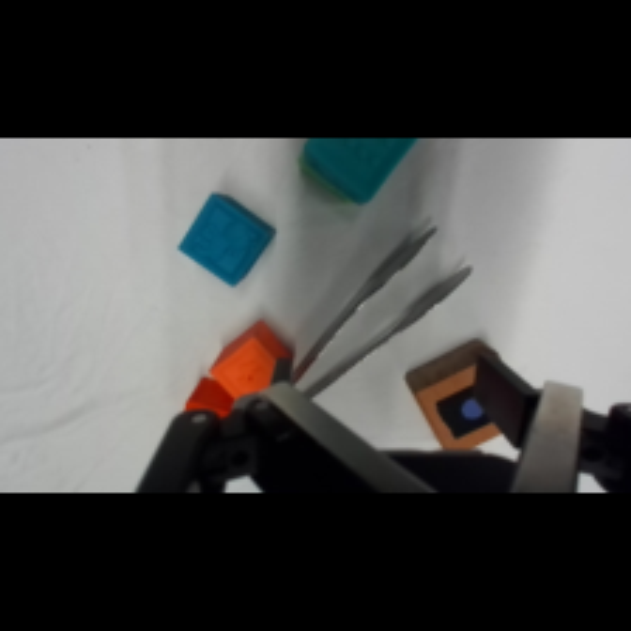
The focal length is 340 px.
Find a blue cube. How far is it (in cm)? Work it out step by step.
Location: (226, 238)
Endpoints: (195, 217), (256, 258)
Apparent span = sqrt((256 - 195)^2 + (258 - 217)^2) = 73 px
Real span ≈ 5.8 cm
Distance = focal length * real span / apparent span = 340 * 5.8 / 73 = 27.0 cm
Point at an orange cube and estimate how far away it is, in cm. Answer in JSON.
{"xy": [254, 359], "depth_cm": 30.9}
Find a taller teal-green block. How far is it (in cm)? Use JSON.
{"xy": [356, 161], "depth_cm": 21.5}
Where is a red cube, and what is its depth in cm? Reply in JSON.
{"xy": [204, 398], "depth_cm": 32.8}
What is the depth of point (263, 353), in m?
0.308
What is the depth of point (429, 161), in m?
0.311
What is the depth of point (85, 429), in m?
0.379
